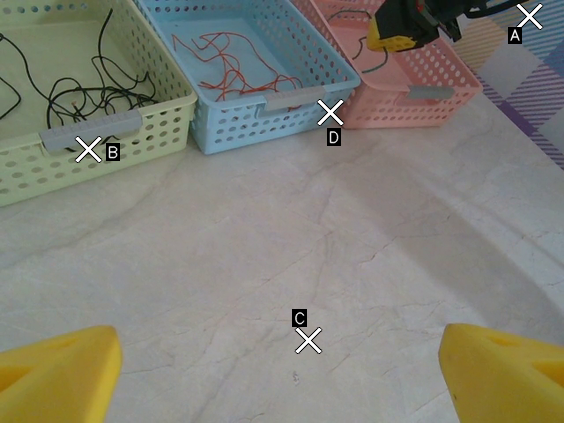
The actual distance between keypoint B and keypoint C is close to 264 millimetres.
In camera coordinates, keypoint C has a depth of 314 millimetres.
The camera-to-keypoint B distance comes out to 311 millimetres.
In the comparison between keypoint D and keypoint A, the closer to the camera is keypoint D.
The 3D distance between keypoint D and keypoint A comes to 491 millimetres.
